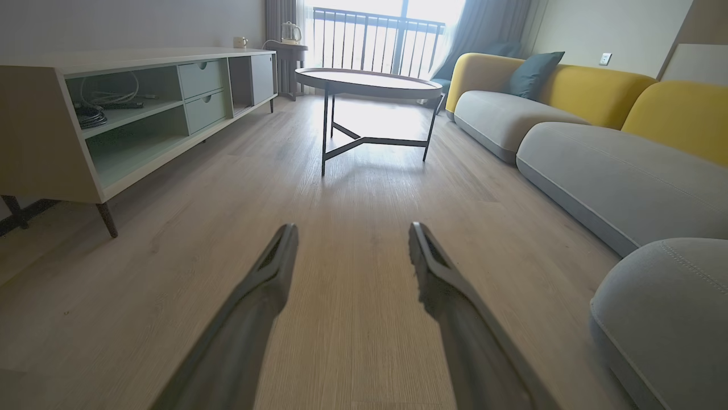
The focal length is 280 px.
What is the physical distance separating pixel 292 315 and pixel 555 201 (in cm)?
131.4

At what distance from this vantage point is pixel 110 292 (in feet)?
2.330

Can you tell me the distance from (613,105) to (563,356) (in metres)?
1.649

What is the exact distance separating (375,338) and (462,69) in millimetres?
2649

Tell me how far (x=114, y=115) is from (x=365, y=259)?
38.99 inches

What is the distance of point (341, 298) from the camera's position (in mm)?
757

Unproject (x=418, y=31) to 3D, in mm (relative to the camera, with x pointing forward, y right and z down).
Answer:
(3378, 702, -2015)

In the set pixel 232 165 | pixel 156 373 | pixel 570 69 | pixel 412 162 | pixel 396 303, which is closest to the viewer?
pixel 156 373

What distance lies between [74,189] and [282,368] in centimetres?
80.5

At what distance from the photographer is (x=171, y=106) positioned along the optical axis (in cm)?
111.9

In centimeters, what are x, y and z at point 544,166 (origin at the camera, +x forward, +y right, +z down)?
(139.5, 92.8, -14.6)

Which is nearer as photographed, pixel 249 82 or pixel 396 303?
pixel 396 303

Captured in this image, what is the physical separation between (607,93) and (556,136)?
68.5 cm

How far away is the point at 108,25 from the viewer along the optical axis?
3.806ft

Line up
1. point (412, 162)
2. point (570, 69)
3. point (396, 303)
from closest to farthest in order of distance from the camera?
point (396, 303), point (412, 162), point (570, 69)

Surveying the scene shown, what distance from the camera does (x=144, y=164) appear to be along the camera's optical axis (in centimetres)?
99.4

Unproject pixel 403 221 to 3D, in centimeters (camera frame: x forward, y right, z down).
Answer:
(112.1, 16.9, 10.5)

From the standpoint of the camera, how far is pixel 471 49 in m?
3.214

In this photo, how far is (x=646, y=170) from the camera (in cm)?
91.8

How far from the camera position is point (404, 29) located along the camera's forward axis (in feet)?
11.077

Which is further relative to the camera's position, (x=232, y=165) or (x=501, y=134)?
(x=501, y=134)

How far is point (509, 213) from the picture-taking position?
124.3cm

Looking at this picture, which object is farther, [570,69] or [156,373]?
[570,69]
